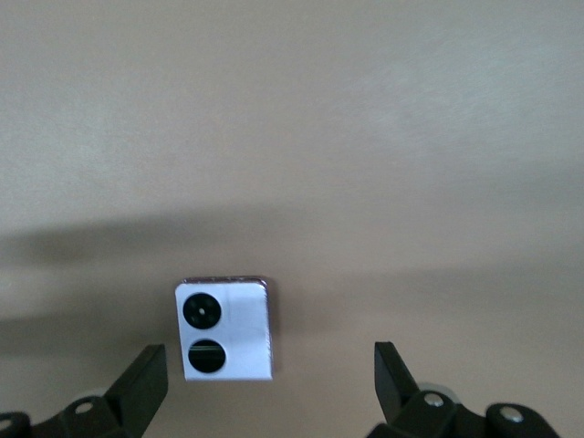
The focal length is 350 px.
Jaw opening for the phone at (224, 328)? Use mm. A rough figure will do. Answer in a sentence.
The phone at (224, 328) is roughly 74 millimeters across.
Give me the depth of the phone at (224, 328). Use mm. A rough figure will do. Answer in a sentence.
The range from the camera to the phone at (224, 328) is 281 millimeters.
